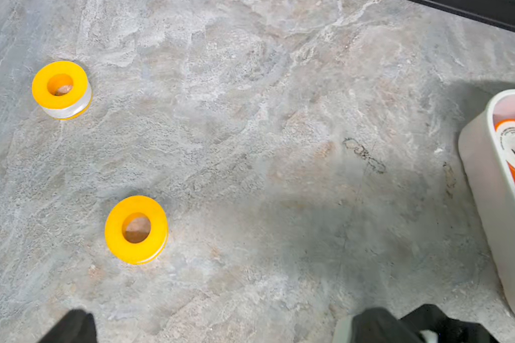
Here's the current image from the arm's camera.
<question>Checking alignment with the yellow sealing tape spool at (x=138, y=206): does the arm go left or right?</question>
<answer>left</answer>
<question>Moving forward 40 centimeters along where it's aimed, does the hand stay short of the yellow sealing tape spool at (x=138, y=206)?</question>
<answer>no</answer>
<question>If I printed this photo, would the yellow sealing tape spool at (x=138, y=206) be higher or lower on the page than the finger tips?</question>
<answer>higher</answer>
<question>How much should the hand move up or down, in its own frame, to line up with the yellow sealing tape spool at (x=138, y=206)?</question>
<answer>down 13.0 centimeters</answer>
